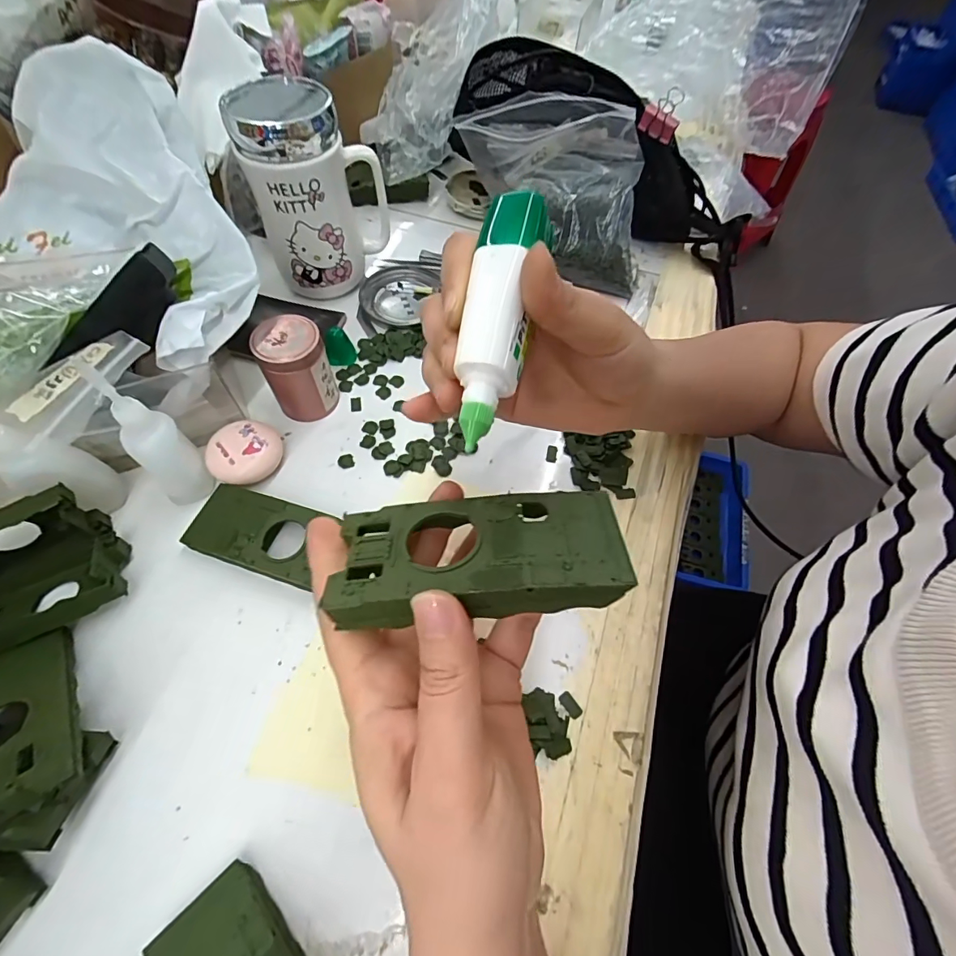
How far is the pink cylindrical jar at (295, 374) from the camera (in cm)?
33.1
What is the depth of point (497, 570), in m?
0.160
